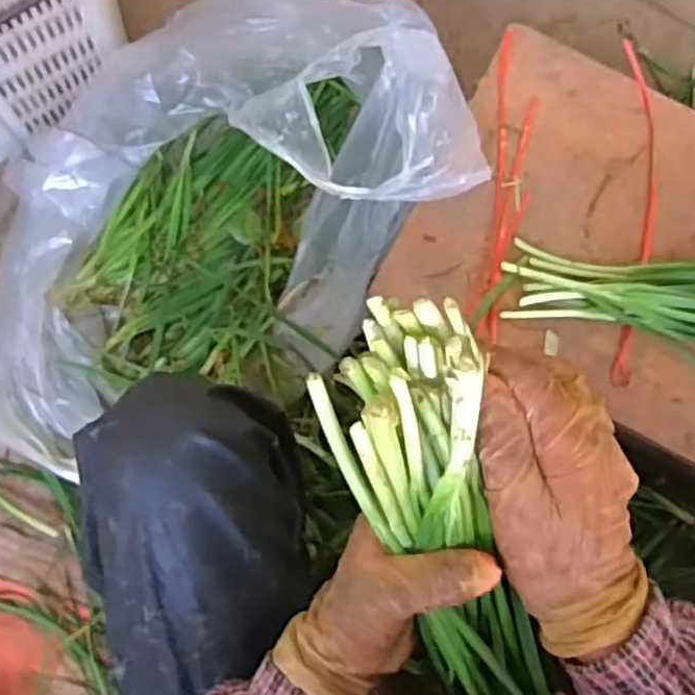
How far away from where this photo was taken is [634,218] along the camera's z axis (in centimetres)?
70.1

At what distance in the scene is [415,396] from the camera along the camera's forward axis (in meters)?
0.332

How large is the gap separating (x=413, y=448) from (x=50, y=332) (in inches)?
24.64

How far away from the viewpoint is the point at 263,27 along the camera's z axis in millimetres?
767

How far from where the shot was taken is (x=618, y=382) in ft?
2.183

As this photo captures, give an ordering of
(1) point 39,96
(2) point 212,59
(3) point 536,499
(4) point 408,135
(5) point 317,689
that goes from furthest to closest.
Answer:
(1) point 39,96 > (2) point 212,59 > (4) point 408,135 > (5) point 317,689 > (3) point 536,499

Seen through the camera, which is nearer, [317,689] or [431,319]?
[431,319]

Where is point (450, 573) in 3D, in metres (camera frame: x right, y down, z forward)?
(0.049, 0.106, 0.339)

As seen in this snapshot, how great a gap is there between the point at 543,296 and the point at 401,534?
0.382 meters

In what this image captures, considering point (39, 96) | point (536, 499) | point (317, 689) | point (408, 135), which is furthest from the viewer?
point (39, 96)

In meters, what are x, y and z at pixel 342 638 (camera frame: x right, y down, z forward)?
(-0.002, 0.151, 0.376)

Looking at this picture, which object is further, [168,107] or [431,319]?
[168,107]

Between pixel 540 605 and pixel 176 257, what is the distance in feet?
2.305

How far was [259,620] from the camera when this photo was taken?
45.0cm

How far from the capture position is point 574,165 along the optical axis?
709mm

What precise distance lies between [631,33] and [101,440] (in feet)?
3.090

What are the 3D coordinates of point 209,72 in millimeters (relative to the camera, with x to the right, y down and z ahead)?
(-138, -280, 778)

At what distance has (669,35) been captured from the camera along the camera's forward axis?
3.414ft

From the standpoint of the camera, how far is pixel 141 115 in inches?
32.05

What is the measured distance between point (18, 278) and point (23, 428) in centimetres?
16.6

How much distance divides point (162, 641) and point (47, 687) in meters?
0.484

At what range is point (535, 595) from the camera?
33.9 cm
